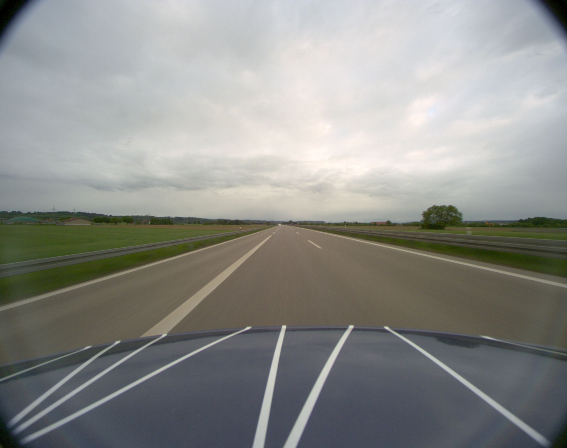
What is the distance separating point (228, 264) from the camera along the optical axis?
8.57 meters

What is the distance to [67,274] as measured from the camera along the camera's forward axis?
6.13m

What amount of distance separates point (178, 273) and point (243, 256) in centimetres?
381

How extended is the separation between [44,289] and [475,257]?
14500 millimetres

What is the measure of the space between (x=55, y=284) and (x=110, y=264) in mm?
2045

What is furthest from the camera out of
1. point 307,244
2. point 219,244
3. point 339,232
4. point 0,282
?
point 339,232

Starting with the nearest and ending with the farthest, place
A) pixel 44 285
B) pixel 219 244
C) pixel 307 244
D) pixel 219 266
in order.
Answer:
pixel 44 285
pixel 219 266
pixel 307 244
pixel 219 244

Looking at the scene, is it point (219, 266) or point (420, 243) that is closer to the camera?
point (219, 266)

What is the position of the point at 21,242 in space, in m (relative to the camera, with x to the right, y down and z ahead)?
(-29.12, 1.82, 22.04)

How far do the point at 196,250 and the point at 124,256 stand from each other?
5.75 meters

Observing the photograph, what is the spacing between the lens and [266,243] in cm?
1718

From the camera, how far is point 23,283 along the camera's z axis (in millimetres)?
5243

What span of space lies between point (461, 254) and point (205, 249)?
1418cm

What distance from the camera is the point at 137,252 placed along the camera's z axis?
8.69 m

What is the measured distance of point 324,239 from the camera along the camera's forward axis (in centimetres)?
1903

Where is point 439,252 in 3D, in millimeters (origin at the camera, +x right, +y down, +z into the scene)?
(7475, 1279, 9638)

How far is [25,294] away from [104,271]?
2.11 meters

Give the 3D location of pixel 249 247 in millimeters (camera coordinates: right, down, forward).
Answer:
(-2538, 1551, 14478)

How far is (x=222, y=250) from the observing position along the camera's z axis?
42.6ft

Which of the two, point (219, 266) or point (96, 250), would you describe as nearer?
point (219, 266)

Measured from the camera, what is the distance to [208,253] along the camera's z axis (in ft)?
39.8

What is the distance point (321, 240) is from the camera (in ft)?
59.6

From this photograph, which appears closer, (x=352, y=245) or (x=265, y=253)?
(x=265, y=253)
